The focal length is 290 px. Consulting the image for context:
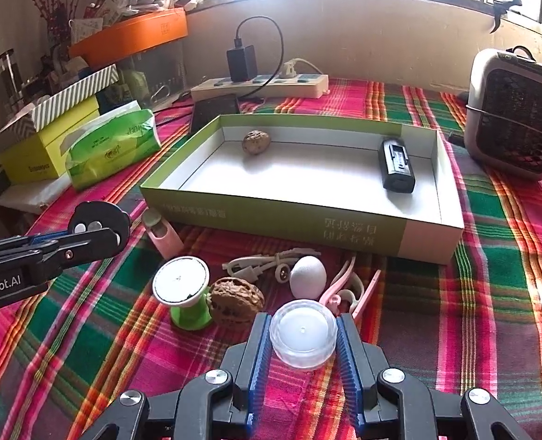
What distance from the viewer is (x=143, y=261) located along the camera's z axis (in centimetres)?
21.0

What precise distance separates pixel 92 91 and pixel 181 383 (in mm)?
501

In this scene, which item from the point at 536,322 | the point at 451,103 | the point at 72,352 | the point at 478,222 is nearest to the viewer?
the point at 536,322

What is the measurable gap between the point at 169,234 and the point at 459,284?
20.0 cm

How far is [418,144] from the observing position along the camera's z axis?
0.26 metres

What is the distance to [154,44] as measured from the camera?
1.562 feet

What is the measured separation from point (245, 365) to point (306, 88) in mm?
439

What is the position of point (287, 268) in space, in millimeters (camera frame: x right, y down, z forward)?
(10, 30, 175)

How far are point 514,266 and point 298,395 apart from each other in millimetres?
176

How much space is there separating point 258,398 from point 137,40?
24.10 inches

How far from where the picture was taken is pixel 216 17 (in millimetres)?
538

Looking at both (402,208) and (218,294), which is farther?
(402,208)

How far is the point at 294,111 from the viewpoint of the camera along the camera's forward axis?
0.38m

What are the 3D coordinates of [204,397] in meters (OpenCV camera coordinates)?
(-0.020, 0.048, 0.067)

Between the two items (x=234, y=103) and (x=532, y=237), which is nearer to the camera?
(x=532, y=237)

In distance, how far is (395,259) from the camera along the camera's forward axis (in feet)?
0.58

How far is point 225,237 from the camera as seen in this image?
8.44 inches

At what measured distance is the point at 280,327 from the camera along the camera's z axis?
0.11 m

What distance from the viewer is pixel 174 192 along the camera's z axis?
208 millimetres

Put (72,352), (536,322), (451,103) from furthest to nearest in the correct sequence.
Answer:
(451,103) → (72,352) → (536,322)

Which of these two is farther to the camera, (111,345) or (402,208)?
(402,208)

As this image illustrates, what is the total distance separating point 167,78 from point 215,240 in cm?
54.9

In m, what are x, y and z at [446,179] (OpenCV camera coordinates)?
(0.136, -0.035, 0.193)
